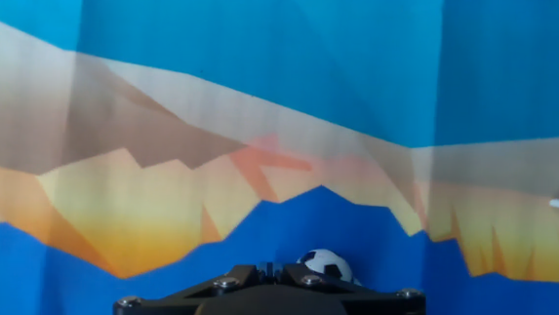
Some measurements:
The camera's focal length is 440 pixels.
Operator: What depth would a depth sensor at the camera report for pixel 118,2?
Robot: Somewhere near 253 millimeters.
Operator: Could you estimate how far pixel 120,7 is from the camera?
Robot: Looks like 253 millimeters.
Operator: How far away from the viewer does pixel 311,4 sit?
Robot: Around 269 millimeters.
Operator: How far from the camera would you say pixel 272,13 is?
Robot: Roughly 267 millimeters from the viewpoint.
Operator: Now find how far pixel 118,2 is from pixel 120,7.
Robot: 3 millimeters or so.
